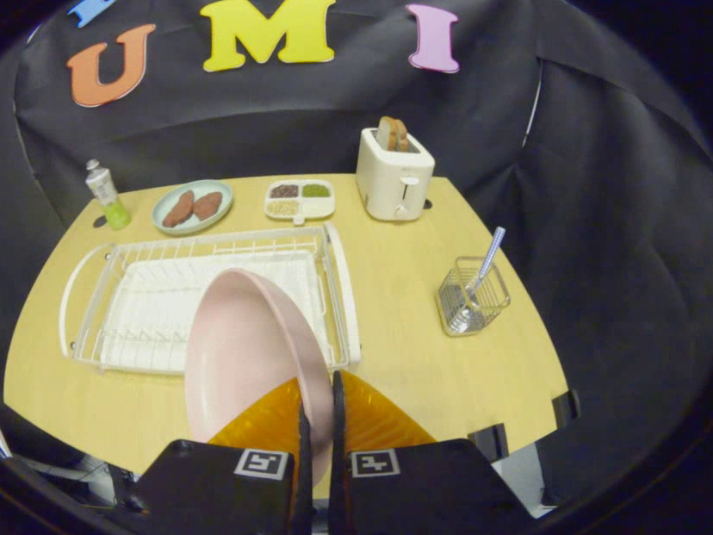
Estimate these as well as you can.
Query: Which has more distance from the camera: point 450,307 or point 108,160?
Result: point 108,160
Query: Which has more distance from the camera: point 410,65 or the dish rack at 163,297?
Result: point 410,65
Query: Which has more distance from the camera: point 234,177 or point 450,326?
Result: point 234,177
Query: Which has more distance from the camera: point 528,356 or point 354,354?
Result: point 528,356
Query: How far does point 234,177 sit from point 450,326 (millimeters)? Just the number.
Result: 746
